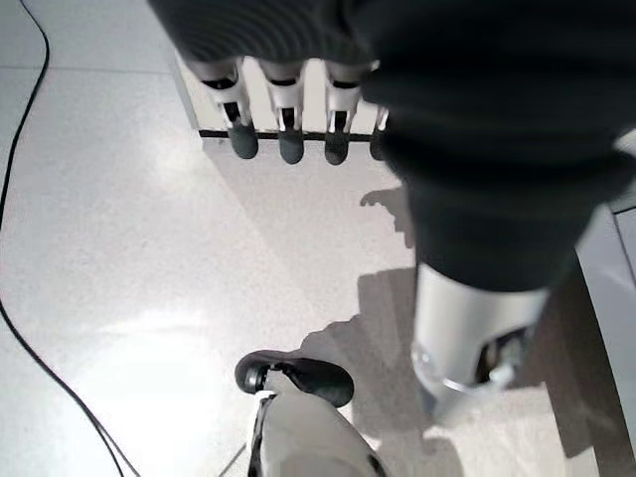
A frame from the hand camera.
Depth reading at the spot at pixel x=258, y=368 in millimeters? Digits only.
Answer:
443
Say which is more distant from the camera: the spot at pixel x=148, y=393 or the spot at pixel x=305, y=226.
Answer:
spot at pixel x=305, y=226
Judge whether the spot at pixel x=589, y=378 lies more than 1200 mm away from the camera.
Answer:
No
